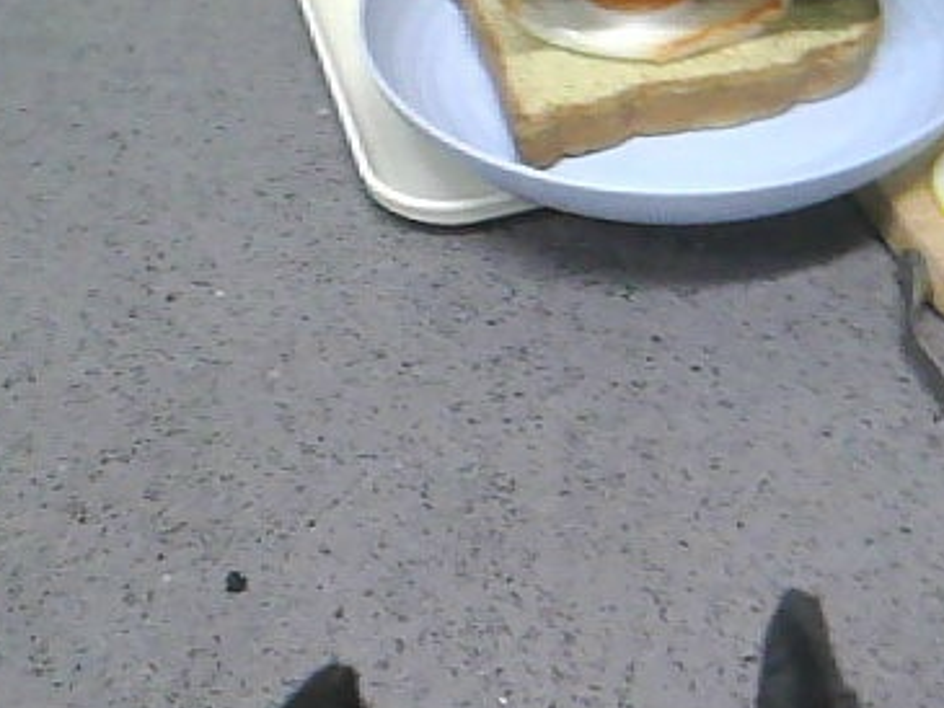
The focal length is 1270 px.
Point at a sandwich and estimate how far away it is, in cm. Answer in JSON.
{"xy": [622, 27], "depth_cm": 42.5}
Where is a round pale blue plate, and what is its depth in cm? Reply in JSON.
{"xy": [862, 130], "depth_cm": 43.5}
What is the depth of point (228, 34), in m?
0.521
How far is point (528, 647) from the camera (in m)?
0.324
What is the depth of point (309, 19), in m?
0.527
